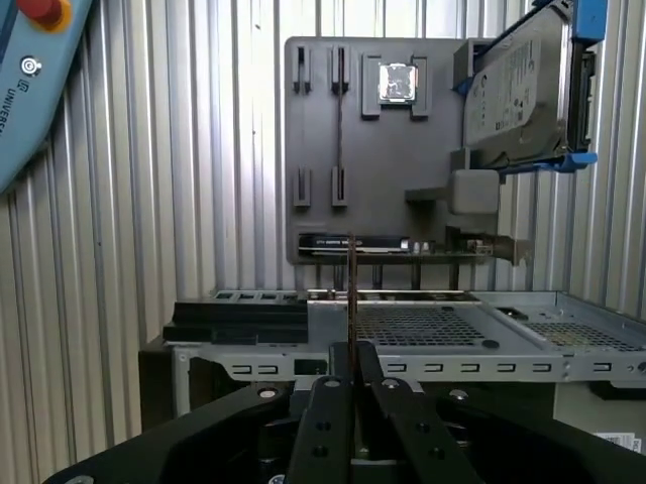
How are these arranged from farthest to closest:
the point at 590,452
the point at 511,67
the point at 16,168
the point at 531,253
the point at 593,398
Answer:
the point at 531,253, the point at 16,168, the point at 511,67, the point at 593,398, the point at 590,452

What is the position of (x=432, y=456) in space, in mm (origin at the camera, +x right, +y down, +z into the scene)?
(21, 41, 76)

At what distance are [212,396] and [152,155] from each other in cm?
24.5

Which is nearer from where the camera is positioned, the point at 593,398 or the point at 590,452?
the point at 590,452

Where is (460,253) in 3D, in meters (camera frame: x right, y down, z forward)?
(0.111, 0.006, 0.322)

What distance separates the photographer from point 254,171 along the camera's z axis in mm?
385

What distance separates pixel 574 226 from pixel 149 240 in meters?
0.426

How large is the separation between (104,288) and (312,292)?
0.678ft

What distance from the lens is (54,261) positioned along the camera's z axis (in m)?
0.388

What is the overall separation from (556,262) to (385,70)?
10.19 inches

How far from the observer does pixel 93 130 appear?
37.6 cm

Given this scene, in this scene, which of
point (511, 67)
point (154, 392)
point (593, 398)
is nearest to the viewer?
point (154, 392)

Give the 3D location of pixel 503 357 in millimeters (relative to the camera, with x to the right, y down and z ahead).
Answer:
(107, 66, 236)

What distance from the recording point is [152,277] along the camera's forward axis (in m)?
0.392

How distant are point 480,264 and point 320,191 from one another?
17.9 centimetres

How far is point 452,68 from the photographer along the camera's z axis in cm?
37.0

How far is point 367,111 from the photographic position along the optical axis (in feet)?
1.201

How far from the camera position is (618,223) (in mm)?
404

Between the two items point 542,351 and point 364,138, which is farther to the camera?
point 364,138

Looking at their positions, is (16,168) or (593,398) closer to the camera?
(593,398)

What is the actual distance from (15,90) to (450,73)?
384mm

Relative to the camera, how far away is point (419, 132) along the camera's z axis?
377 millimetres

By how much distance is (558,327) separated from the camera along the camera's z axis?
0.331 meters
